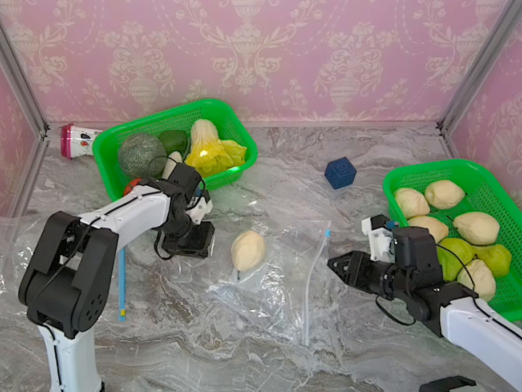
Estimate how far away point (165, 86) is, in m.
1.153
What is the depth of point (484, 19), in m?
0.999
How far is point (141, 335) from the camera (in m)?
0.861
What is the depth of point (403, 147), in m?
1.179
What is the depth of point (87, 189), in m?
1.091
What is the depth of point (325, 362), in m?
0.825
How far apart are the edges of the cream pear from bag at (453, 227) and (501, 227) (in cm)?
9.8
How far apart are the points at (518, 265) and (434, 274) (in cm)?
38.9
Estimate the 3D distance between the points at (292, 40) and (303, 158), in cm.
31.3
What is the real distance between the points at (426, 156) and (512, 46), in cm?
32.5
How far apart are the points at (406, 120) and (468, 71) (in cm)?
21.5
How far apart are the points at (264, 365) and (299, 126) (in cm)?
66.2
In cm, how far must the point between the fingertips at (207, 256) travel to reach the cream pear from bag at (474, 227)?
59.9
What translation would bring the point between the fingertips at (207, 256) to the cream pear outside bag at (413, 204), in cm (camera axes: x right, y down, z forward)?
47.7, -11.0, 4.7
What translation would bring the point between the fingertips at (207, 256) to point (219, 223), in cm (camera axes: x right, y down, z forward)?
2.6, -6.2, 8.4
